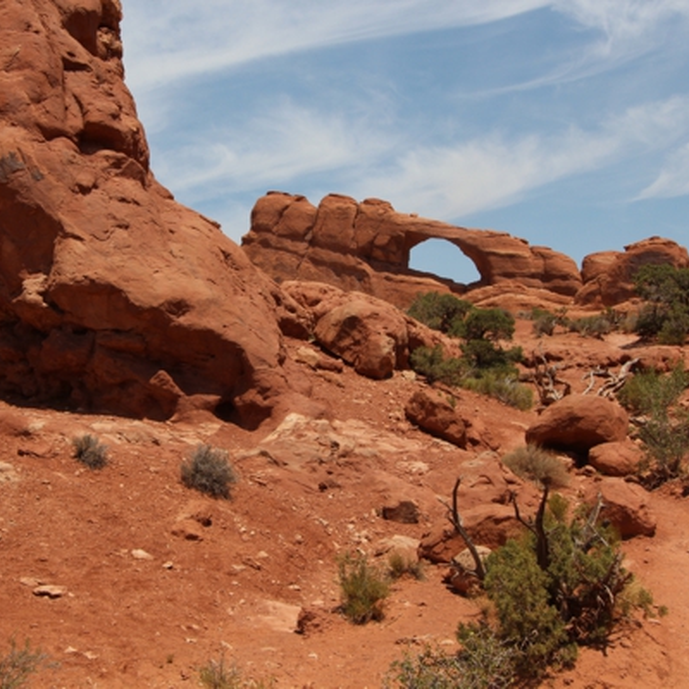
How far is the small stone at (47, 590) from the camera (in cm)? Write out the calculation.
Edges: (33, 588), (66, 593)
Physical span ≈ 23.9 cm
Span in the image = √((66 - 33)² + (593 - 588)²) = 33 px
Focal length ≈ 880 px
Distance from the camera = focal length · physical span / span in the image = 880 · 23.9 / 33 = 637.3 cm
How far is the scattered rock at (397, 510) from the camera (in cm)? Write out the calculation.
Edges: (379, 512), (419, 512)
Physical span ≈ 39.8 cm
Span in the image = 419 - 379 = 40 px
Distance from the camera = focal length · physical span / span in the image = 880 · 39.8 / 40 = 875.6 cm
